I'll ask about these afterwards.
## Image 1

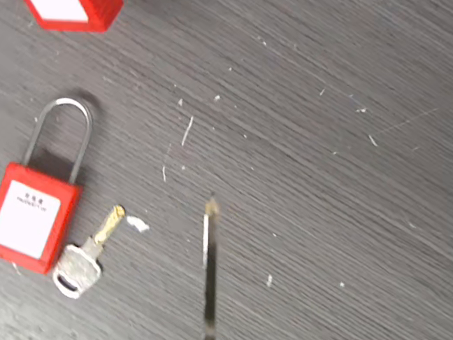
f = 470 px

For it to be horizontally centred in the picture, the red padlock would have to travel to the right.
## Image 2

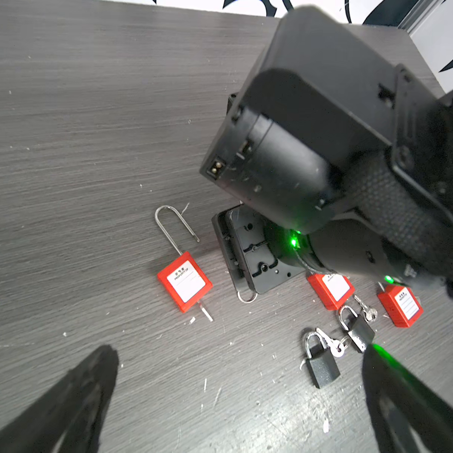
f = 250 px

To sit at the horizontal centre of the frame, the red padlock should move left.
